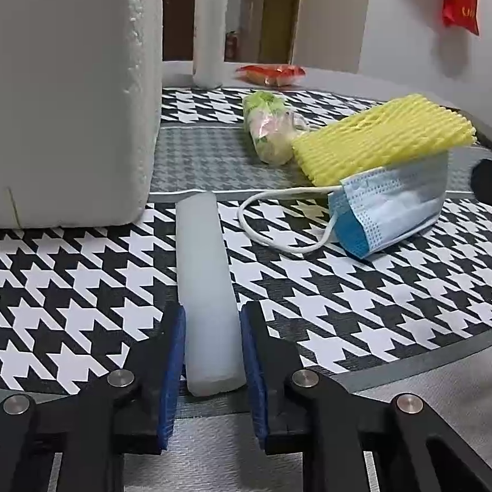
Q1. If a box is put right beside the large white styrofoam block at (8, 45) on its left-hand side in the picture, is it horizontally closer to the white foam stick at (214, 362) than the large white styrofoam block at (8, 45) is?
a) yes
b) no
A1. b

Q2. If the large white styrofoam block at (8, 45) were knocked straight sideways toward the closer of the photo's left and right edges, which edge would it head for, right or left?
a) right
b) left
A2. b

